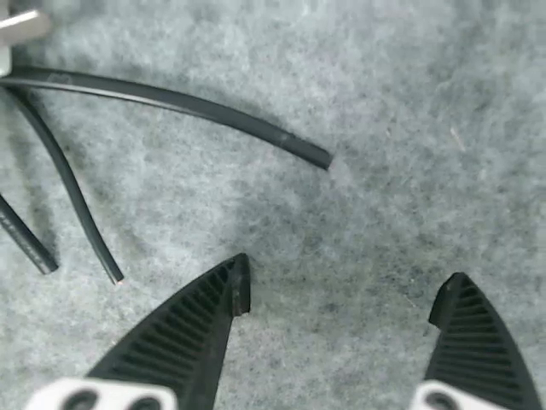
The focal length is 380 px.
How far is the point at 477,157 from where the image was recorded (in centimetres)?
11.9

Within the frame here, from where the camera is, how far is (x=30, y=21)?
0.097m

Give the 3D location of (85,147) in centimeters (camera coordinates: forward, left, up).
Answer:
(11.2, 5.7, 1.7)

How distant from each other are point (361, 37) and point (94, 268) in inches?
4.16

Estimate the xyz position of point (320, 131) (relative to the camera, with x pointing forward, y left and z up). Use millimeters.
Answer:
(114, -12, 22)

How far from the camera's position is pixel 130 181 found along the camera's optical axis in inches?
4.52

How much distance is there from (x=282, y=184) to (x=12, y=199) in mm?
81

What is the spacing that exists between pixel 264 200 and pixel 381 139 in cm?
4.0

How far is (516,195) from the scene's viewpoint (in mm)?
122

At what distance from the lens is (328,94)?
0.370ft

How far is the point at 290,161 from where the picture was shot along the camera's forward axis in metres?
0.116

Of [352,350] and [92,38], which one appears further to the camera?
[352,350]

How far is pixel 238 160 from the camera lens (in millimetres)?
115

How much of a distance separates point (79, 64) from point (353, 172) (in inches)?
3.33

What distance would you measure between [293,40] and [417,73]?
0.038 m

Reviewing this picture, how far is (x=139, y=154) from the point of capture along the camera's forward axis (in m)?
0.114

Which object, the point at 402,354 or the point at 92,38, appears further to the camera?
the point at 402,354

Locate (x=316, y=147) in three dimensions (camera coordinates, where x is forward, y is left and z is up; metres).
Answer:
(0.114, -0.010, 0.017)

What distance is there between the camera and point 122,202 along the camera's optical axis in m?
0.116

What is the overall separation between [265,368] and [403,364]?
0.047 m
